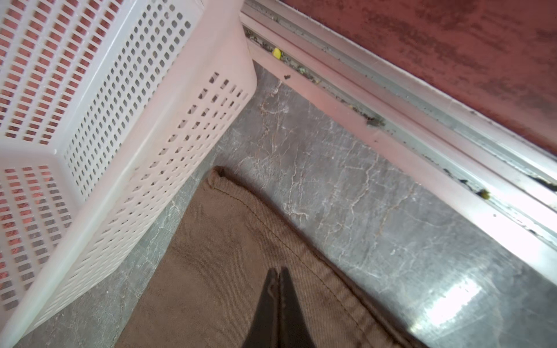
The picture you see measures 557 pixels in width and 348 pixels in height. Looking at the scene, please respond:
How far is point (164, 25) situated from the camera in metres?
0.220

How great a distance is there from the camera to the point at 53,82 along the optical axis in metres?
0.238

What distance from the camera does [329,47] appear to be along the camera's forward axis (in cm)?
21.0

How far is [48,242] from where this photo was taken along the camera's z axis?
217mm

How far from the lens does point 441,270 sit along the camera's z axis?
13.3 centimetres

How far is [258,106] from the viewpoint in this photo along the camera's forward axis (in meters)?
0.183

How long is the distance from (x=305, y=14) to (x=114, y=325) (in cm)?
42.1

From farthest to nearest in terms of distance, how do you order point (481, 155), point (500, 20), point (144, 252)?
1. point (144, 252)
2. point (481, 155)
3. point (500, 20)

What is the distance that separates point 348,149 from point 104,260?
23.8 cm

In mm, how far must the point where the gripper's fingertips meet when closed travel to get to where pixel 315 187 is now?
86

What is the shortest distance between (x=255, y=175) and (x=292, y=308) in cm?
12.4

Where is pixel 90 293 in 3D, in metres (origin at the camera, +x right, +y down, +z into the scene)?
(-0.249, 0.157, 0.264)

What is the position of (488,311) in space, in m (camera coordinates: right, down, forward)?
(0.136, 0.085, 0.124)

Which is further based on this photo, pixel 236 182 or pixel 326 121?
pixel 236 182

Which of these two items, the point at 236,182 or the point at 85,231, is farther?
the point at 236,182

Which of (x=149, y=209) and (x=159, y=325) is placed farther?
(x=159, y=325)

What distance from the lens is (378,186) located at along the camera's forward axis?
0.148 metres

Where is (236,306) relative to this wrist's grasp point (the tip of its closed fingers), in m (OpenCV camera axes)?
(-0.036, 0.072, 0.092)

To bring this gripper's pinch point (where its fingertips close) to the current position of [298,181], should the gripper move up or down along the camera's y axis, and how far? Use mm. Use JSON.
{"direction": "up", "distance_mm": 41}

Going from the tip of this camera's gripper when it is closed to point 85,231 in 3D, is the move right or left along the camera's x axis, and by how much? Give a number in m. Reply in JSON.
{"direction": "left", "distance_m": 0.101}

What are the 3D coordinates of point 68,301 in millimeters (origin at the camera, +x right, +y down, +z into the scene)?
(-197, 119, 187)

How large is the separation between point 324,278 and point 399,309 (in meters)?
0.054

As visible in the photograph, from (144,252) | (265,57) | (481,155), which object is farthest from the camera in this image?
(144,252)

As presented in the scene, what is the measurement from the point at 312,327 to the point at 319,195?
0.102m

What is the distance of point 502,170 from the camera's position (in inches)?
5.85

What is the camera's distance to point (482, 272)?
126 millimetres

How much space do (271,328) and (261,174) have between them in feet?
0.410
